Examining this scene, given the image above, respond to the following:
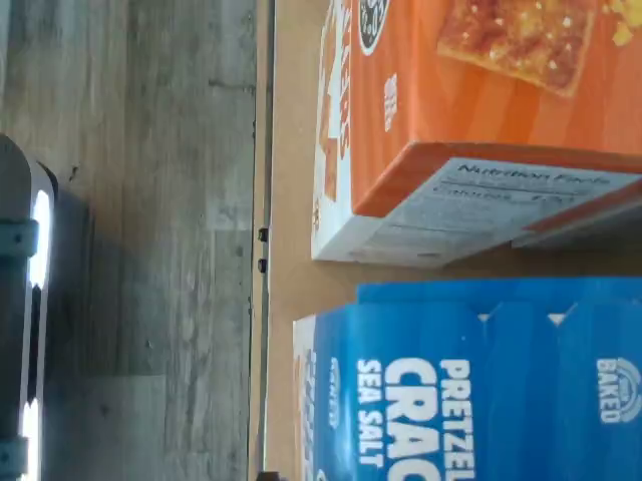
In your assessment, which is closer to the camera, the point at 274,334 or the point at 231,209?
the point at 274,334

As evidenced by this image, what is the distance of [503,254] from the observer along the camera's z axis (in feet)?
1.11

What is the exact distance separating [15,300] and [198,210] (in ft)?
1.35

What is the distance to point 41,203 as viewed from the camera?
2.379 feet

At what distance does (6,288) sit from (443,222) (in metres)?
0.62

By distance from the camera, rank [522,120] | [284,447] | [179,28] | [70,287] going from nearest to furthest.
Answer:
[522,120]
[284,447]
[70,287]
[179,28]

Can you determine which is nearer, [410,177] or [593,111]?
[593,111]

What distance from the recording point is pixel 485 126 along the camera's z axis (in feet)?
0.44

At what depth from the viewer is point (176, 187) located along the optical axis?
1052mm

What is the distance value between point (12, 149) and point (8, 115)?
1.290 feet

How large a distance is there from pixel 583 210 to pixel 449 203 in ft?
0.15

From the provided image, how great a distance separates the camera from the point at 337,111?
0.25 meters

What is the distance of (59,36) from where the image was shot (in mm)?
1063

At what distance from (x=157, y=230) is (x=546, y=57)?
963mm

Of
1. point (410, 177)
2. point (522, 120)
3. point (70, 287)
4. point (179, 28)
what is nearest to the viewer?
point (522, 120)

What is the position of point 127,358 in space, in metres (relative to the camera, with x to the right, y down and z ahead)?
(-0.332, 0.176, 1.001)

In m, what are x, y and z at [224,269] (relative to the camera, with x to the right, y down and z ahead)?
(-0.182, 0.031, 1.043)

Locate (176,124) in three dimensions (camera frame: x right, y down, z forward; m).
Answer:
(-0.270, -0.223, 1.068)

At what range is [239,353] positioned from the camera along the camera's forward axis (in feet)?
3.37

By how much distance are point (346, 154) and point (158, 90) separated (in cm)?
93.7

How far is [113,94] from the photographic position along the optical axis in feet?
3.48

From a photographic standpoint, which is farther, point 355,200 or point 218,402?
point 218,402

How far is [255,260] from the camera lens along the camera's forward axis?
987 mm
